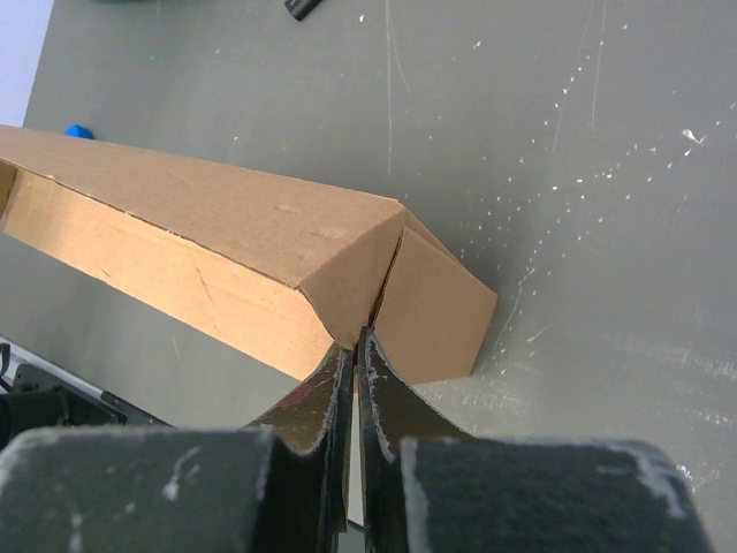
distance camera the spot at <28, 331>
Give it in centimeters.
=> Close to 55.9cm.
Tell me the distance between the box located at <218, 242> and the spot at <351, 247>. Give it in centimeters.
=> It comes to 4.6cm.
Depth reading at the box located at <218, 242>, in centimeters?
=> I'd say 15.1cm.
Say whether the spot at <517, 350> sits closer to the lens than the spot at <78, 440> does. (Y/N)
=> N
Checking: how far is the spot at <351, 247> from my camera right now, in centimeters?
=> The camera is 14.4cm from the spot at <351, 247>.
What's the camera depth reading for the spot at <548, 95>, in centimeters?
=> About 31.3cm from the camera.
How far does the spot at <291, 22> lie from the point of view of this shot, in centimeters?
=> Close to 42.6cm.
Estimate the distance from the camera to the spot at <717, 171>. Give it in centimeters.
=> Approximately 26.4cm.
